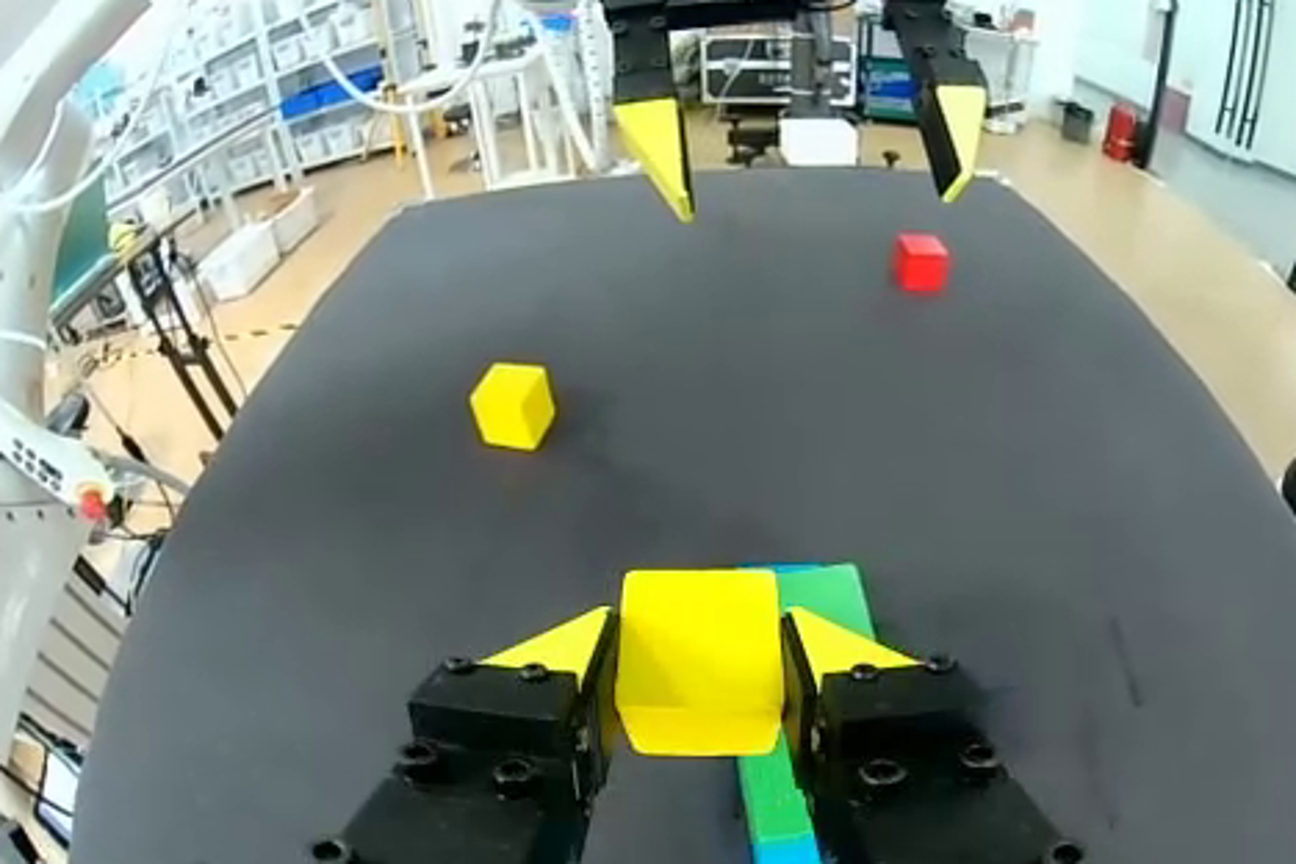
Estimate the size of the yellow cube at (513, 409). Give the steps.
Physical span ~ 4.2 cm
Edge pixels: (513, 364), (513, 447)
Span in pixels = 447 - 364 = 83 px
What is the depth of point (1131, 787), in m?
0.140
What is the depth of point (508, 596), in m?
0.221
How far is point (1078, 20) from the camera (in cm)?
327.8
